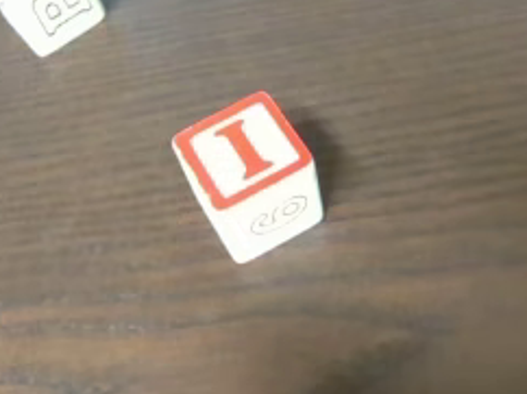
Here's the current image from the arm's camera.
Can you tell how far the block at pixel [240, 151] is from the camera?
It's roughly 18.9 cm from the lens.
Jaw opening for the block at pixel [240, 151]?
Somewhere near 3.1 cm.
